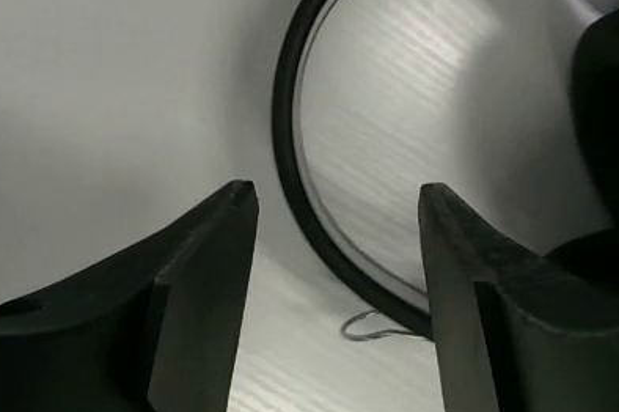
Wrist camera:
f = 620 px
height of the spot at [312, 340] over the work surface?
0.0 centimetres
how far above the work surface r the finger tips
7.8 centimetres
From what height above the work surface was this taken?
22.4 centimetres
